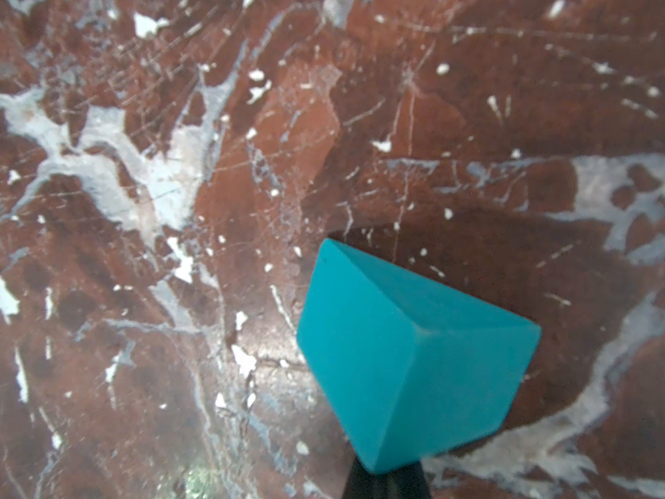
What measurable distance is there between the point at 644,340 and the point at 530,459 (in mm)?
40

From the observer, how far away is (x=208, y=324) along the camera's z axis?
0.109m

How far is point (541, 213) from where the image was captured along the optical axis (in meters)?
0.076

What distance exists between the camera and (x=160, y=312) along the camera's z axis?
0.371ft

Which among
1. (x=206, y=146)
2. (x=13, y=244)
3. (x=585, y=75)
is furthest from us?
(x=13, y=244)

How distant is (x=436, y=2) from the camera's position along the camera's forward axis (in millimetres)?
73

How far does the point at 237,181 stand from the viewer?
9.7 cm

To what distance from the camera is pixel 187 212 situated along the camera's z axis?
0.103m

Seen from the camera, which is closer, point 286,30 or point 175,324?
point 286,30

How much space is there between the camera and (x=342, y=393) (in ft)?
0.255

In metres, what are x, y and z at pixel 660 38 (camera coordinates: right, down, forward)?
(0.068, -0.041, 0.062)

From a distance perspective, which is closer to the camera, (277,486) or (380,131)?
(380,131)

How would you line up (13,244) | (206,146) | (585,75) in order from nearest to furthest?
(585,75)
(206,146)
(13,244)

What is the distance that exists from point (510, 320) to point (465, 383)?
0.017 m

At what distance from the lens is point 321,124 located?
0.286ft

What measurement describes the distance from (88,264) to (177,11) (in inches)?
2.87

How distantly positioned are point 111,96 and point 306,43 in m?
0.056

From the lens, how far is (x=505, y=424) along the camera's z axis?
0.088m

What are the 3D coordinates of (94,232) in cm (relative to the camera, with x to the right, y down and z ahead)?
(-6.8, -0.5, 11.4)

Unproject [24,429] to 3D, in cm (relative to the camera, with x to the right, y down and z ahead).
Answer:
(-10.4, 5.7, 14.0)

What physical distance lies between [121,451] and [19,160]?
9.0 centimetres

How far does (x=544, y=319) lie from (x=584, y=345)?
0.037 ft

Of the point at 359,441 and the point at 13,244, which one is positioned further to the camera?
the point at 13,244
